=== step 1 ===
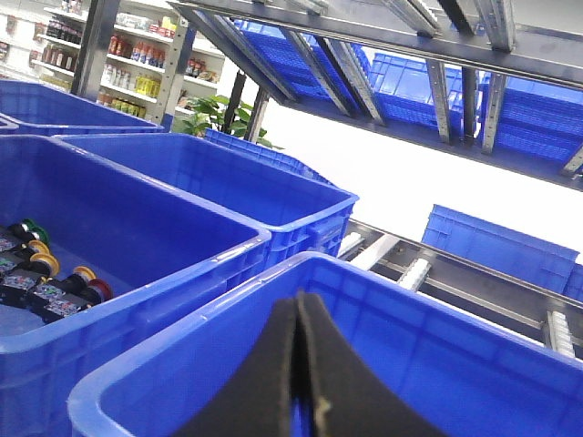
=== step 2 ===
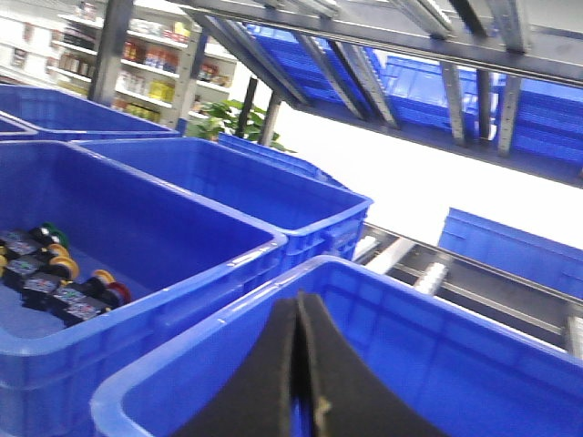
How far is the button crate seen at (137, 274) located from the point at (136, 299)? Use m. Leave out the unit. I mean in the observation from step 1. 0.299
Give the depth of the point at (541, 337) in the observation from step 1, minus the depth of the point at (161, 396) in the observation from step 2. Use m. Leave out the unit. 0.713
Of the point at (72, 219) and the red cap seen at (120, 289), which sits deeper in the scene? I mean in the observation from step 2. point at (72, 219)
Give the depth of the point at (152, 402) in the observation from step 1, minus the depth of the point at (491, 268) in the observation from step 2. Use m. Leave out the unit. -0.788
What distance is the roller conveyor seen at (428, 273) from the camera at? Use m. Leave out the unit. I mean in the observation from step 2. 1.008
